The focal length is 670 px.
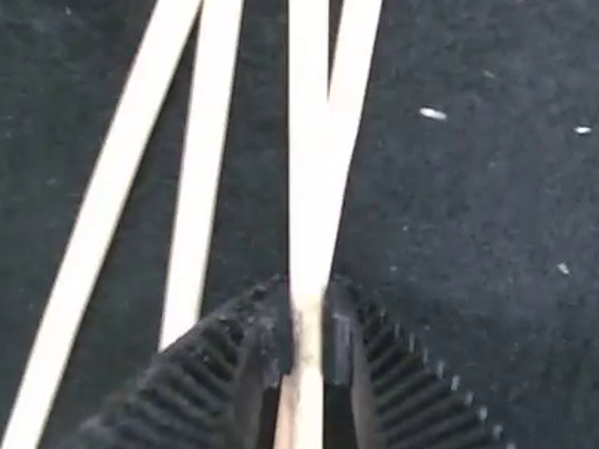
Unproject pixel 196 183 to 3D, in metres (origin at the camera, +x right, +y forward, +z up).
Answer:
(-0.017, 0.114, 0.007)

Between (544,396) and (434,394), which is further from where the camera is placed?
(544,396)

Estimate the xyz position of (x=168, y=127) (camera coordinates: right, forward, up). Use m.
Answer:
(-0.022, 0.114, 0.016)

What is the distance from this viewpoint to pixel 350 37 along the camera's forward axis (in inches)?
4.15

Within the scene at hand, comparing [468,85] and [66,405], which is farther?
[66,405]

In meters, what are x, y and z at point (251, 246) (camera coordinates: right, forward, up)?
(-0.008, 0.118, -0.004)

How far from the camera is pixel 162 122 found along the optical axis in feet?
0.37

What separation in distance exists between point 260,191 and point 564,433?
2.84 inches

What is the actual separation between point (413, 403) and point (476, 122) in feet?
0.15

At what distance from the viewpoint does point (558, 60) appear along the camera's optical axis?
0.10 meters

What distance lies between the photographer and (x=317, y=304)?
118 millimetres

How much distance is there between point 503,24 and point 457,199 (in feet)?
0.09

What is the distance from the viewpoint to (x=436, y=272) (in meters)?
0.12

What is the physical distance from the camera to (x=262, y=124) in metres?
0.11

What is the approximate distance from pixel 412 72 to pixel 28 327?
0.271 feet

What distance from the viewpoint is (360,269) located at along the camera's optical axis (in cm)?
11.7

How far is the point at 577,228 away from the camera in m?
0.11

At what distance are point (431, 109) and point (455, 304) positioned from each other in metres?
0.04

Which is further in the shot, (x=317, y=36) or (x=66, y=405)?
(x=66, y=405)

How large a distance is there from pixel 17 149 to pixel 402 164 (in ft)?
0.21

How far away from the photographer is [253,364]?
4.31 inches
